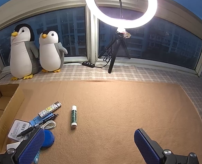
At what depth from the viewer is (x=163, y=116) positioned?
1.032 feet

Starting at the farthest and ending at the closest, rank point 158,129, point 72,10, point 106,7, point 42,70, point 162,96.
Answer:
point 42,70, point 72,10, point 162,96, point 106,7, point 158,129

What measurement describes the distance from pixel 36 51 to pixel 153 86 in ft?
1.916

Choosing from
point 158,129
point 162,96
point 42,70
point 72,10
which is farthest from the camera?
point 42,70

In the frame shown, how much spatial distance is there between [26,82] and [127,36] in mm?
530

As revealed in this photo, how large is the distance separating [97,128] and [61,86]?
0.237 metres

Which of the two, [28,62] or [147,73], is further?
[147,73]

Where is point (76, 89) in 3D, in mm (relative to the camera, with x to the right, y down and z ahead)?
(-93, 27, 402)

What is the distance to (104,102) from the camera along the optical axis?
0.353m

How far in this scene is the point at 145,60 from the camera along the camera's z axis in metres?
0.620

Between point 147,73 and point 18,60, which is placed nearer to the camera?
point 18,60

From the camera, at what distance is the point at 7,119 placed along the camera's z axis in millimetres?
219

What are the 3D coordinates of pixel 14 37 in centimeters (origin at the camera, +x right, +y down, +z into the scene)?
(-41.0, -24.3, 36.4)

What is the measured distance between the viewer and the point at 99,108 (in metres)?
0.333

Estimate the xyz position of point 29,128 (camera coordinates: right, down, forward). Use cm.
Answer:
(-19.2, 12.1, 21.7)

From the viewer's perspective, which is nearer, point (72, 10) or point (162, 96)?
point (162, 96)

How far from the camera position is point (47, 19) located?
0.446 meters

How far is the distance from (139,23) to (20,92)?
21.10 inches

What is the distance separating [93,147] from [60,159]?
0.286ft

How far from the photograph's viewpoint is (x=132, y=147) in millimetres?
229

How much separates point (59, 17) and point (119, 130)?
1.876 ft

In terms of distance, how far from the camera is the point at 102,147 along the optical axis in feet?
0.751

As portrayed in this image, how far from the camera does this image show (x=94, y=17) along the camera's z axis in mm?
434
